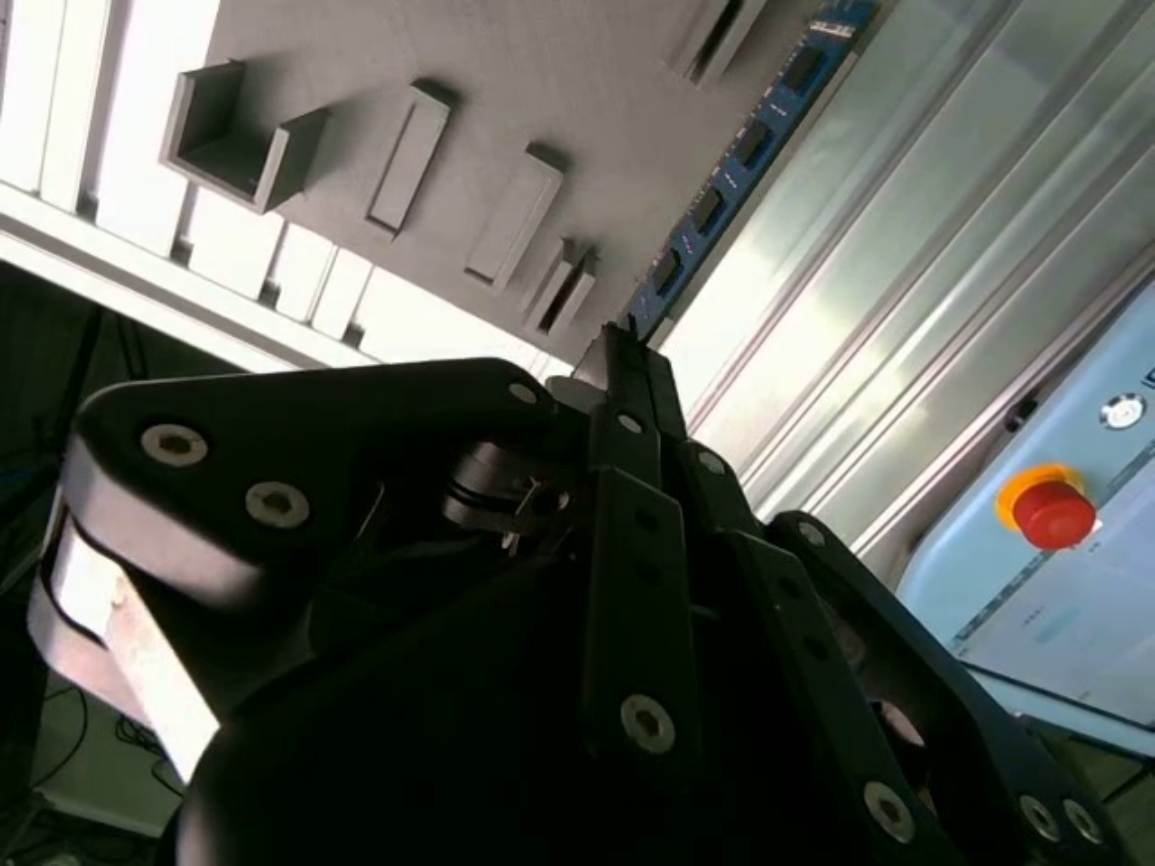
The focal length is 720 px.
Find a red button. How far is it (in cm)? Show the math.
Pixel: (1053, 513)
Edge pixels: (1040, 483), (1071, 546)
Size in pixels = √((1071 - 1040)² + (546 - 483)²) = 70 px
Actual size ≈ 3.0 cm
Distance from the camera = focal length × actual size / size in pixels = 720 × 3.0 / 70 = 30.9 cm
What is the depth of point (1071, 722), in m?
0.404
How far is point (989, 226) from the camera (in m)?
0.290
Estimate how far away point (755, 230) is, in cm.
29.3
